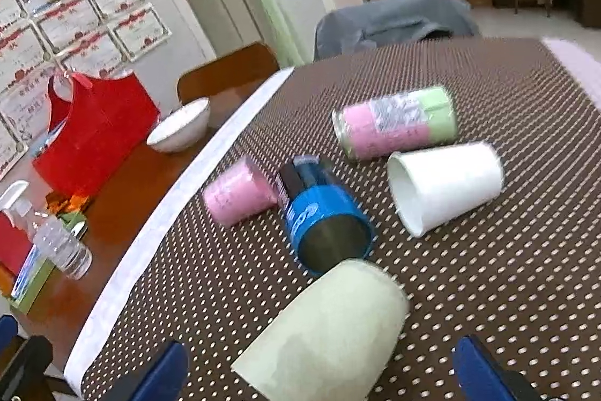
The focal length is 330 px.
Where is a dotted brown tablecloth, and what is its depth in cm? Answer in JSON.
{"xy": [534, 318], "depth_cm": 19.9}
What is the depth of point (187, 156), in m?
0.618
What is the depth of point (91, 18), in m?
0.787
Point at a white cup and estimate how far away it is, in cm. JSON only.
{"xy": [446, 183], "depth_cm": 24.2}
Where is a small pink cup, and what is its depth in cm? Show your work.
Location: (239, 194)
Edge pixels: (221, 173), (254, 216)
Span in the image = sqrt((254 - 221)^2 + (216 - 173)^2) = 54 px
Physical span ≈ 6.3 cm
Distance from the camera = focal length * physical span / span in the image = 330 * 6.3 / 54 = 38.5 cm
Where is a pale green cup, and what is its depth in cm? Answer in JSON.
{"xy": [325, 350], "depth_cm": 17.2}
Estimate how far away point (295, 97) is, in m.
0.606
